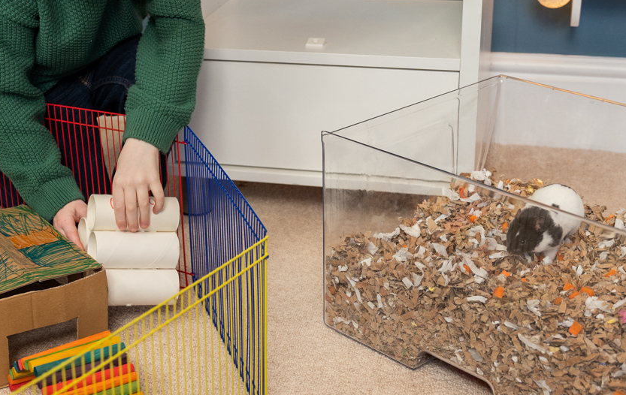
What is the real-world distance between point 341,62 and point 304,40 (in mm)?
111

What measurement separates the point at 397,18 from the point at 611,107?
17.8 inches

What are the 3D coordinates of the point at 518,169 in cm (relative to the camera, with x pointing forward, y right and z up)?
(125, 31, 4)

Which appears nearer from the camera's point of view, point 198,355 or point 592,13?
point 198,355

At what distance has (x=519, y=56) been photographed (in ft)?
5.59

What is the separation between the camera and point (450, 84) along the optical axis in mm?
1242

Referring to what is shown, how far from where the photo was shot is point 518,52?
5.63ft

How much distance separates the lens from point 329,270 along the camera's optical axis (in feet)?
3.53

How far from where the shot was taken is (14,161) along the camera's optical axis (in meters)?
1.08

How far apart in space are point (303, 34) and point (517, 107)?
0.39 m

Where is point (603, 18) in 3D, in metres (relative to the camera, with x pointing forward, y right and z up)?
(1.66, 0.59, 0.37)

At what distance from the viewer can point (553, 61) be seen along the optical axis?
1.69 m

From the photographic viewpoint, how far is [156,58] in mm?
1156

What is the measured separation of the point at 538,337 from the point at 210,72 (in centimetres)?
69

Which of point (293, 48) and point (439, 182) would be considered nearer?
point (439, 182)

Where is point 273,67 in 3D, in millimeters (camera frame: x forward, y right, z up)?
(1286, -63, 211)

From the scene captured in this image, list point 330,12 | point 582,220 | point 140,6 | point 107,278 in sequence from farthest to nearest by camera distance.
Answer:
point 330,12 > point 140,6 > point 107,278 > point 582,220

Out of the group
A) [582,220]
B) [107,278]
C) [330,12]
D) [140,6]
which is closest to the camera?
[582,220]

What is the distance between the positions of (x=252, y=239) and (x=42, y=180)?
37 cm

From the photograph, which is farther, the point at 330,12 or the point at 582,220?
the point at 330,12

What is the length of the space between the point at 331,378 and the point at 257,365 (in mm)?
122

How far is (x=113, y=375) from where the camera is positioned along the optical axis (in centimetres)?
78

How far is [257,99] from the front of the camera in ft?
4.33
